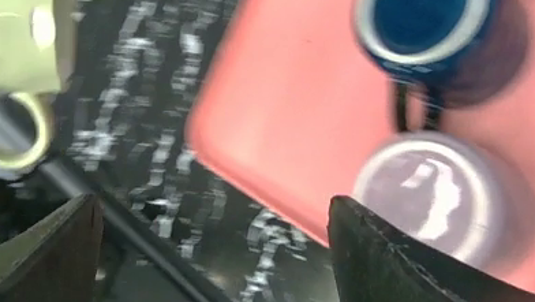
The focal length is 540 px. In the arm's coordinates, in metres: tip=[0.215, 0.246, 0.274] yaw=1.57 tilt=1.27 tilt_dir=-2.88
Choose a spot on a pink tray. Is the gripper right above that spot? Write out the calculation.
Pink tray: pixel (291, 112)
Spot straight below the gripper: (476, 252)
Gap right in the image ≈ -0.126 m
Gap up in the image ≈ 0.119 m
Image right, in the arm's axes = (cos(yaw), sin(yaw)) = (cos(1.57), sin(1.57)) = (0.001, 1.000)
Image up, in the arm's axes = (-sin(yaw), cos(yaw)) = (-1.000, 0.001)
Move = gap right × image right + gap up × image up = -0.126 × (0.001, 1.000) + 0.119 × (-1.000, 0.001) = (-0.119, -0.126) m
Goal = tip + move = (0.215, 0.246) + (-0.119, -0.126) = (0.096, 0.120) m
Length of the move = √((-0.119)² + (-0.126)²) = 0.173 m
Lined up (within 0.02 m)? 0.173 ≥ 0.02, so no
